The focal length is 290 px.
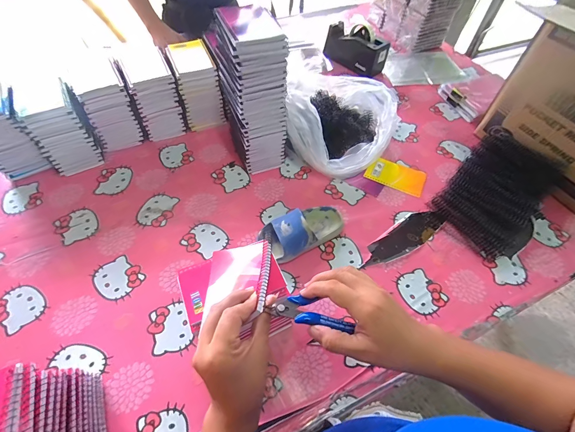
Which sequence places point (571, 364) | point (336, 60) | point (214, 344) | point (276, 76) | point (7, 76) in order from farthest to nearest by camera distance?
point (7, 76), point (571, 364), point (336, 60), point (276, 76), point (214, 344)

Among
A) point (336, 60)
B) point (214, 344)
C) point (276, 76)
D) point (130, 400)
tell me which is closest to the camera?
point (214, 344)

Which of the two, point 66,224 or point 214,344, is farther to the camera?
point 66,224

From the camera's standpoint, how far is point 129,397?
0.423m

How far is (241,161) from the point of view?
0.698 meters

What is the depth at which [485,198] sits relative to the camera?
0.613 m

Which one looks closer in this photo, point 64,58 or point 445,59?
point 445,59

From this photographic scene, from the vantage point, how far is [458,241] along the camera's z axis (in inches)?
22.96

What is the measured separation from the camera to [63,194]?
627mm

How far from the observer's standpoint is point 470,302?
51.4cm

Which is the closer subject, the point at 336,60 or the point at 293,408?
the point at 293,408

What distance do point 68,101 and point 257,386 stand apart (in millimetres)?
637

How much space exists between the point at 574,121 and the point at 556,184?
0.439 ft

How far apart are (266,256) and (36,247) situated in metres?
0.473

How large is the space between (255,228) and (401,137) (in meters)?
0.456

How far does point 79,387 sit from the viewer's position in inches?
14.54

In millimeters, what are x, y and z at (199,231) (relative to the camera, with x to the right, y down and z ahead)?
(-174, 31, 588)

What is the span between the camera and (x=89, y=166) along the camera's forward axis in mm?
664

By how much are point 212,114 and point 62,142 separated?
32.2 cm

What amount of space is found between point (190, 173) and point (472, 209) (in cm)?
61.1

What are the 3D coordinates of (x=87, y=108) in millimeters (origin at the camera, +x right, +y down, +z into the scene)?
(-415, -223, 612)

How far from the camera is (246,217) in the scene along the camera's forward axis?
0.608 metres

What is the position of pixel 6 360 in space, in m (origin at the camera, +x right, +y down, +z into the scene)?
(-0.424, 0.218, 0.444)
